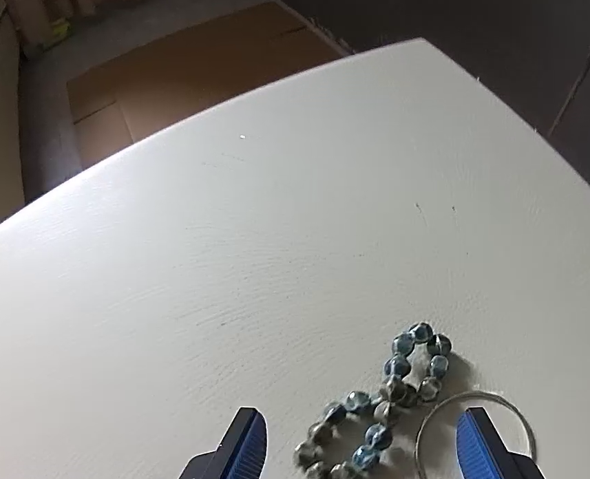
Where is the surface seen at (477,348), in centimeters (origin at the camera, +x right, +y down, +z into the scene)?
(7.7, 4.5, 16.3)

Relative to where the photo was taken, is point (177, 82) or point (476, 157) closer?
point (476, 157)

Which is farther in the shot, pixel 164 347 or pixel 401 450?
pixel 164 347

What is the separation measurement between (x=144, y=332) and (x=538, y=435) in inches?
6.91

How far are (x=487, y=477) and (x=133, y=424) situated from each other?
0.453ft

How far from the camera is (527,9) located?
0.501 metres

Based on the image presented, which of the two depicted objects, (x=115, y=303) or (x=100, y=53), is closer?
(x=115, y=303)

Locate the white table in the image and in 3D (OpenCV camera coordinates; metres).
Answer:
(219, 276), at (-0.034, 0.016, 0.190)

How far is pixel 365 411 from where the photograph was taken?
149mm

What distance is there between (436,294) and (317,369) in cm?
6.2

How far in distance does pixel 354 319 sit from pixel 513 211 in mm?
102

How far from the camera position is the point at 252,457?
0.318 feet

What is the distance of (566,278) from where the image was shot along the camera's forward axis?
17.5 cm

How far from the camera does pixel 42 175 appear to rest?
0.866 m

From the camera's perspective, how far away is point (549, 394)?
0.487 ft

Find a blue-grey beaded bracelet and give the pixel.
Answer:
[381,410]

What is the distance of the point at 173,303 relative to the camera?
0.184 metres

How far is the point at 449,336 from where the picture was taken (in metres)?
0.167

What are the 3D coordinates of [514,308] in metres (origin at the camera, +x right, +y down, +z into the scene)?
(0.098, 0.029, 0.171)
